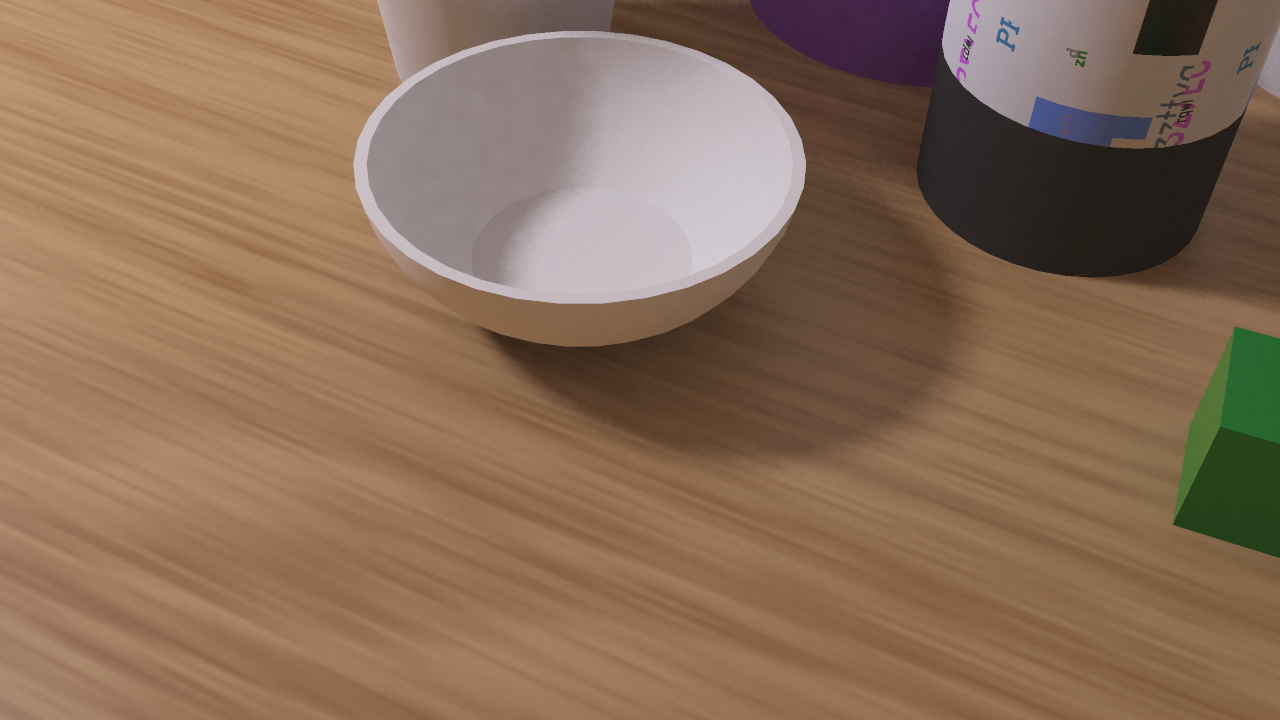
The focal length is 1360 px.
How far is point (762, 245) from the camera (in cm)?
29.3
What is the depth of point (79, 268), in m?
0.34
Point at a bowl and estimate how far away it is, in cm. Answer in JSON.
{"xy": [579, 184], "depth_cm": 35.8}
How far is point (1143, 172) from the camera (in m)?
0.32
